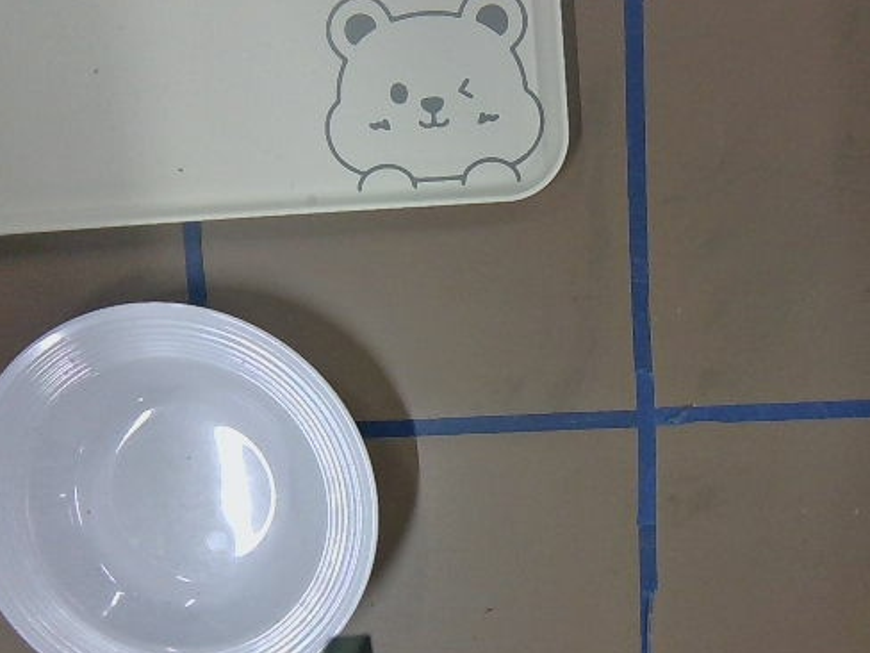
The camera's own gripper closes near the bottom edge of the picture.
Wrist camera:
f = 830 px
Identify whether the round plate at pixel 182,500 is left or right of the gripper in the image. Left.
Left/right offset of the tray at pixel 193,68 with respect to the end effector? Left 8.2 inches.
For the hand to aim right at the tray at pixel 193,68, up or down according to its camera? Up.
